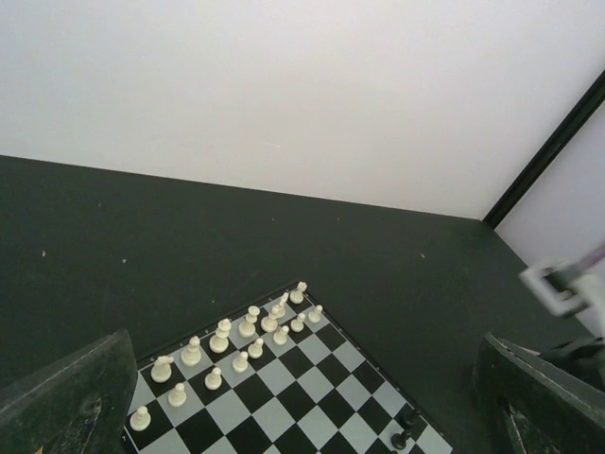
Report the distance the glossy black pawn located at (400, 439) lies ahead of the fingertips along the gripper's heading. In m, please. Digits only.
0.175
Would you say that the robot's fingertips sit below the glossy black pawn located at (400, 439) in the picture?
no
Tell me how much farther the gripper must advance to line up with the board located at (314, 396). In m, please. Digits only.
0.202
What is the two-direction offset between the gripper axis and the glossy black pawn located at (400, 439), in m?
right by 0.095, down by 0.282
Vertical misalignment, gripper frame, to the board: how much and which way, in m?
down by 0.253
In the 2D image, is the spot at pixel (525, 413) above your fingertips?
no
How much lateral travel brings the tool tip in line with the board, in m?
right by 0.008
